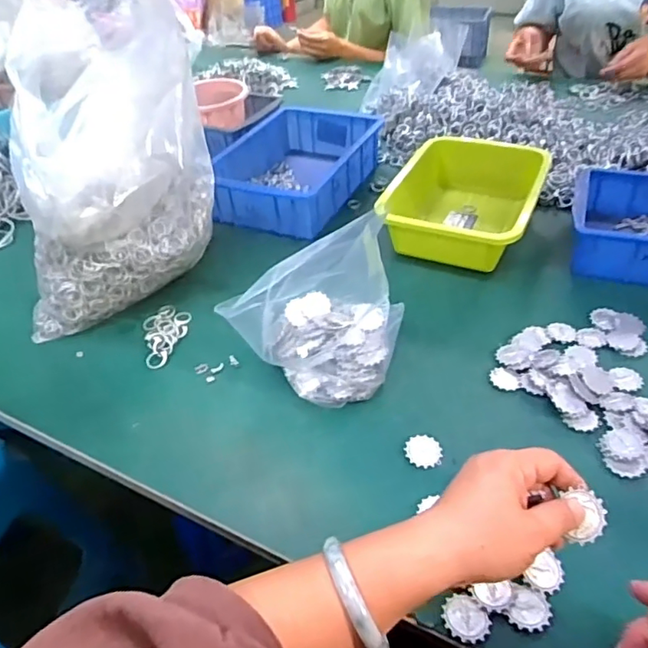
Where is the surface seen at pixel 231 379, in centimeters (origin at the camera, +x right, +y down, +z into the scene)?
(-10.2, 6.0, 61.1)

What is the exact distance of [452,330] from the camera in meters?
0.65

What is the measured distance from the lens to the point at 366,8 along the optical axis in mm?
1405

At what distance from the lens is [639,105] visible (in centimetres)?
101.4

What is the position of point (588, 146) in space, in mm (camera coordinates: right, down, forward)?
(433, -293, 885)

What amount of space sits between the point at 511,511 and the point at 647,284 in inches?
19.19

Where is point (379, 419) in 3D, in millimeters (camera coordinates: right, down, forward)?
(56, 94, 554)

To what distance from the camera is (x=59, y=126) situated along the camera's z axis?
59.8cm

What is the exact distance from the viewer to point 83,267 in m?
0.65

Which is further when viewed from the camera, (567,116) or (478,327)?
(567,116)

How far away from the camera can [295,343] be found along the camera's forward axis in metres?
0.59

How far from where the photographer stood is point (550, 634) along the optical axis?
40.0 cm

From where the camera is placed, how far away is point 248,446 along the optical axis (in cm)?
55.8

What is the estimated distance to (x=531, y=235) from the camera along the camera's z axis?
29.84 inches

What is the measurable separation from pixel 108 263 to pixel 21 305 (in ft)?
0.63

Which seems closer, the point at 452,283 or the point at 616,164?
the point at 452,283

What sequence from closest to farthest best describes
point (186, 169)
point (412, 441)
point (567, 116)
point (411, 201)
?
point (412, 441), point (186, 169), point (411, 201), point (567, 116)

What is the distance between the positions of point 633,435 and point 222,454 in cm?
39.3

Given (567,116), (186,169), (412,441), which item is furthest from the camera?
(567,116)

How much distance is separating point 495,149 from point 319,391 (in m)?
0.52

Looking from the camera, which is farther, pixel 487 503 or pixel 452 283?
pixel 452 283

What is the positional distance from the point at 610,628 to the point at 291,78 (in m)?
1.23

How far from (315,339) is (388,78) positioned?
2.246 feet
